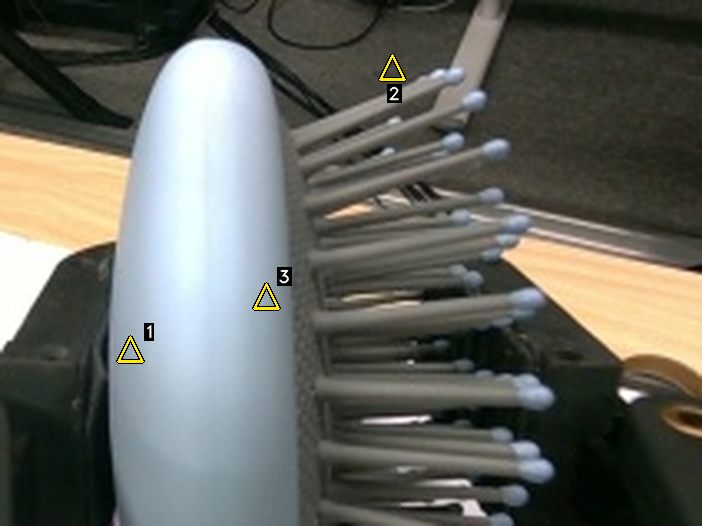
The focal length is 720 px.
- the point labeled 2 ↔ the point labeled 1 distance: 158.1 cm
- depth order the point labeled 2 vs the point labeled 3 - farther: The point labeled 2
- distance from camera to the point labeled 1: 6.5 cm
